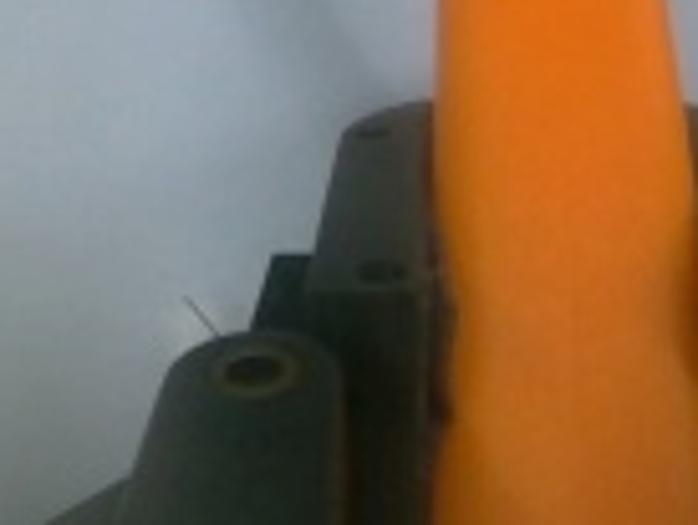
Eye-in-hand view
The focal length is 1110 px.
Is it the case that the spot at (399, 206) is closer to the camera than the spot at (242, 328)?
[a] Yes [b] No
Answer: a
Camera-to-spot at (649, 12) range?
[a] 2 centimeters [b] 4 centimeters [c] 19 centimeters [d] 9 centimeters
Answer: d
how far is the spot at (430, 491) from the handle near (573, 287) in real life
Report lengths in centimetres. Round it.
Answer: 2 centimeters
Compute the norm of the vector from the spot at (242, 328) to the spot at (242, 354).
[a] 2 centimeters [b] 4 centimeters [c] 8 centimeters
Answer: c
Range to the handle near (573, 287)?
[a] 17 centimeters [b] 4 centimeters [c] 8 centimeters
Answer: c
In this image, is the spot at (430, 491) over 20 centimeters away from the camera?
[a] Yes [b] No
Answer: b
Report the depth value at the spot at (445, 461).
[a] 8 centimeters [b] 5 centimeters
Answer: a
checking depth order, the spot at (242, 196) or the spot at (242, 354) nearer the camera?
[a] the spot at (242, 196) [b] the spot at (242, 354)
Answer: b
